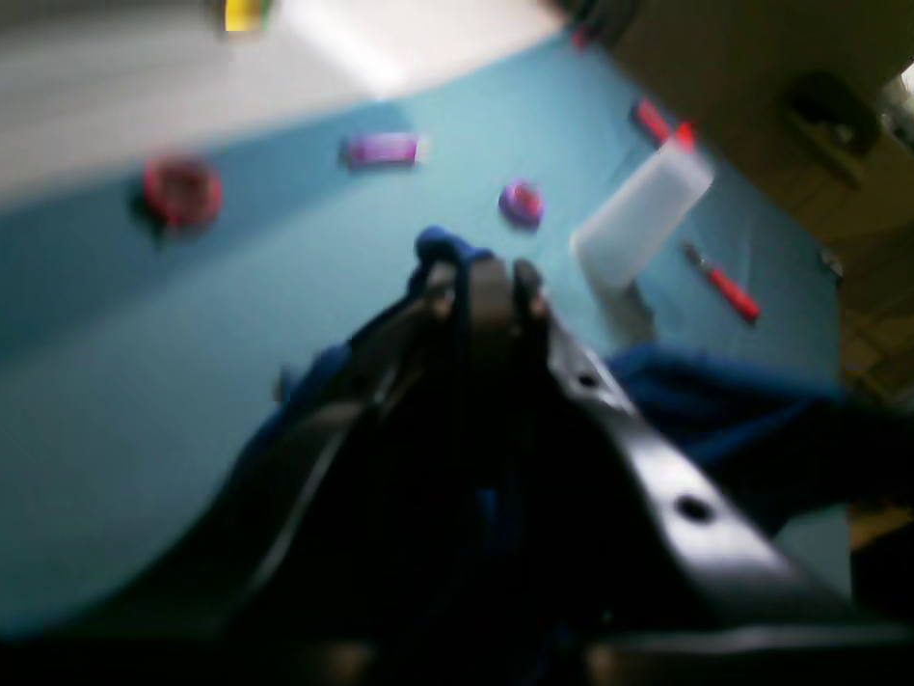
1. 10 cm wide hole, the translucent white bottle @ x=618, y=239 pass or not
Yes
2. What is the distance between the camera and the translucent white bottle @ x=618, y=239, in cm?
The translucent white bottle @ x=618, y=239 sits about 54.5 cm away.
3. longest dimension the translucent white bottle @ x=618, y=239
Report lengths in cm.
16.2 cm or so.
